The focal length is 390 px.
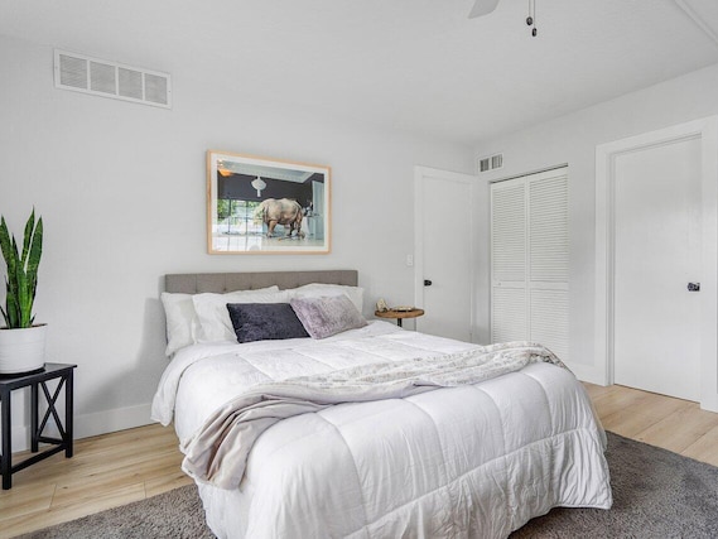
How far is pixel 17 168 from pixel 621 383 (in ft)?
16.4

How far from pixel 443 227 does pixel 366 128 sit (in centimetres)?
142

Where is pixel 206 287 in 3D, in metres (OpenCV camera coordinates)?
(-1.17, 0.13, 2.99)

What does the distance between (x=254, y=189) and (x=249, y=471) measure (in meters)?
2.47

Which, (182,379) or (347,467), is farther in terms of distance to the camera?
(182,379)

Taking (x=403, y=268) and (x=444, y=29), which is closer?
(x=444, y=29)

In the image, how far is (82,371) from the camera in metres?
2.66

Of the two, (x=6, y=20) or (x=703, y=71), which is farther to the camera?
(x=703, y=71)

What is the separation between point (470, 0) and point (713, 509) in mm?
2790

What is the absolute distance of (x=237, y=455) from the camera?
123 cm

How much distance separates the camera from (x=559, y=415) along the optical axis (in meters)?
1.75

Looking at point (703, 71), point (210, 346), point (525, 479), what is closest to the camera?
point (525, 479)

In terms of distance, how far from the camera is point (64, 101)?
2587mm

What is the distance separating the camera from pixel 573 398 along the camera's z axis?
1828mm

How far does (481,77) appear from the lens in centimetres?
301

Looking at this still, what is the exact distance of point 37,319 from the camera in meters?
2.54

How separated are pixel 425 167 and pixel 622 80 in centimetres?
187

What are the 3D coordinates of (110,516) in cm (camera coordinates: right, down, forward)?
(-115, 114, 181)

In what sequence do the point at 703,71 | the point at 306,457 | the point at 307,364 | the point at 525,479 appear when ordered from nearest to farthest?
the point at 306,457
the point at 525,479
the point at 307,364
the point at 703,71

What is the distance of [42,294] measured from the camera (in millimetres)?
2531

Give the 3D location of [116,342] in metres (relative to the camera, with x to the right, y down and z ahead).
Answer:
(-1.71, 0.52, 2.76)

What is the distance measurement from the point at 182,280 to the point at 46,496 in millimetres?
1433

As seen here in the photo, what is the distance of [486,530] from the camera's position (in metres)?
1.46
